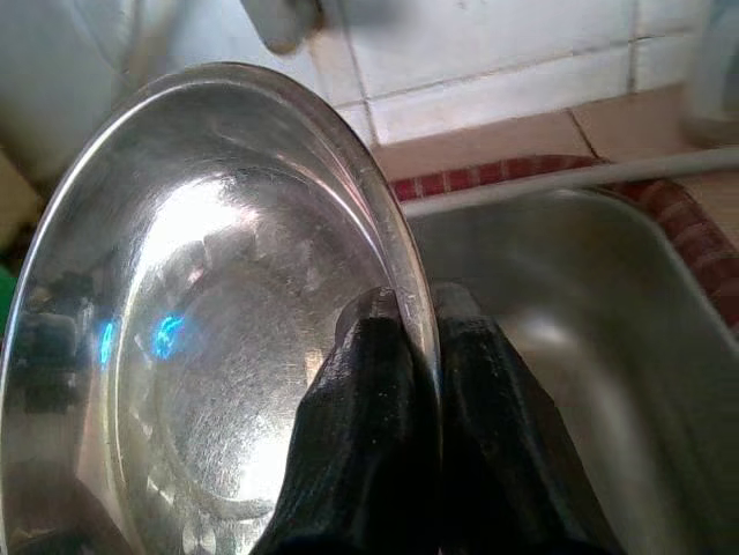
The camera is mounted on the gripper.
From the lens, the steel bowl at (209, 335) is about 15.0 cm away.
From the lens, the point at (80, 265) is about 16.7 cm away.
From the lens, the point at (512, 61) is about 32.3 cm away.
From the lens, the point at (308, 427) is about 6.0 cm away.
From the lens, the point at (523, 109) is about 34.1 cm away.
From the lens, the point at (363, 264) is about 11.2 cm away.
